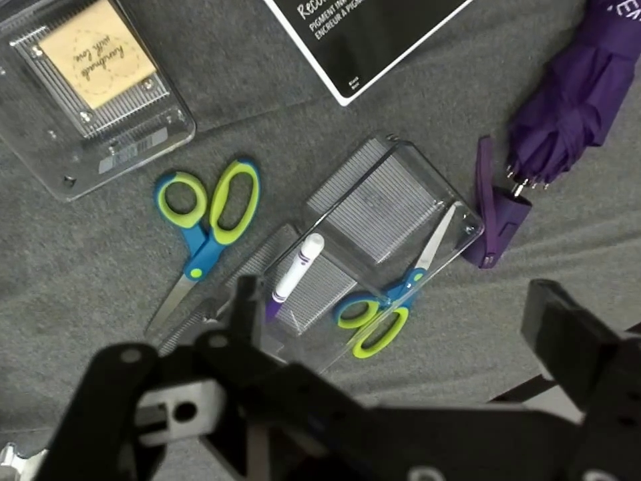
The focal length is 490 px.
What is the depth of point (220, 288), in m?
0.471
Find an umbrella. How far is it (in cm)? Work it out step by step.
Pixel: (561, 124)
Opposite edges: (559, 53), (624, 100)
Span in pixels = sqrt((624 - 559)**2 + (100 - 53)**2) = 80 px
Physical span ~ 6.3 cm
Depth = focal length * physical span / span in pixels = 490 * 6.3 / 80 = 38.6 cm
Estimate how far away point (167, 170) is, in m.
0.397
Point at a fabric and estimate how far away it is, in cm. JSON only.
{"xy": [71, 266], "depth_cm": 42.4}
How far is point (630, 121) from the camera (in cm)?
47.5
